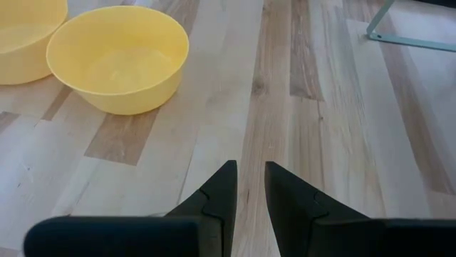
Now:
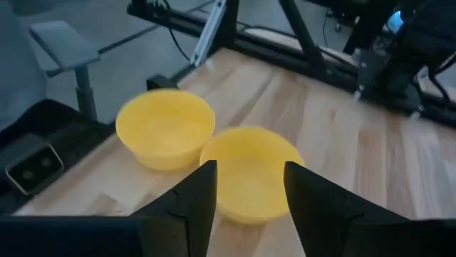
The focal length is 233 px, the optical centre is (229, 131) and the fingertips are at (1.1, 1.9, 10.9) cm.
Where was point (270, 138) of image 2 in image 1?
[143, 13]
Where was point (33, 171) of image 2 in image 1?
out of view
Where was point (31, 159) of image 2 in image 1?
out of view
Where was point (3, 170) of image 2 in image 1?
out of view
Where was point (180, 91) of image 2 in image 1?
out of view
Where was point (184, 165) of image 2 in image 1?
[40, 76]
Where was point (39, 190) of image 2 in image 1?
out of view
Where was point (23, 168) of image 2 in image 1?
out of view
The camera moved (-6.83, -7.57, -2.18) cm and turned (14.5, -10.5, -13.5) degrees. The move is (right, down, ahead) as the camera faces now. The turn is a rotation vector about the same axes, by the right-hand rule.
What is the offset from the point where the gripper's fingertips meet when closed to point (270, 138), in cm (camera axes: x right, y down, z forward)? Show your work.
Same point in image 1: (143, 13)
Lens distortion: small
Corrected for the turn = (143, 13) rotated by (-14.5, 10.5, 13.5) degrees = (214, 73)
Shift in y = 73 − 138 = -65 px
Pixels from centre = 73 − 131 = -58 px
Depth = (focal length × move down − pixels from centre × move ahead) ÷ shift = (233 × (-7.57) − (-58) × (-2.18)) ÷ (-65) = (-1763.81 − 126.44) ÷ (-65) = -1890.25 ÷ (-65) = 29.1 cm
Right of the camera = (x − centre x) × depth ÷ focal length = (270 − 229) × 29.1 ÷ 233 = 5.1 cm
Down from the camera = (y − centre y) × depth ÷ focal length = (138 − 131) × 29.1 ÷ 233 = 0.9 cm
Offset = (right, down, depth) − fingertips = (5.1, 0.9, 29.1) − (1.1, 1.9, 10.9) = (4.0, -1.0, 18.2) cm
Would closing now pinch that exact spot? no
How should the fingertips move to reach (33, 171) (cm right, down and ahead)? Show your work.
Same point in image 1: out of view, so can't triangulate
Estimated depth ≈ 23.2 cm
Right of the camera ≈ -19.8 cm
Down from the camera ≈ 4.0 cm
Offset = (right, down, depth) − fingertips = (-19.8, 4.0, 23.2) − (1.1, 1.9, 10.9) = (-20.9, 2.1, 12.3) cm
Would closing now pinch that exact spot? no
